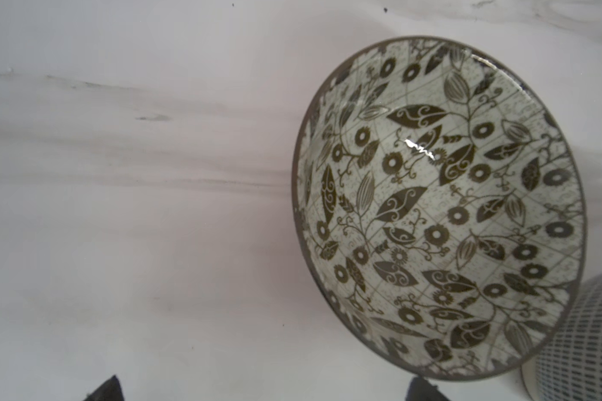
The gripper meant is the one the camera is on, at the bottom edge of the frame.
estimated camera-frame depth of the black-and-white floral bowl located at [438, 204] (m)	0.15
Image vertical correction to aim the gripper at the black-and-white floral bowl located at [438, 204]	up
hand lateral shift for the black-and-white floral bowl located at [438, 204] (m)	right 0.09
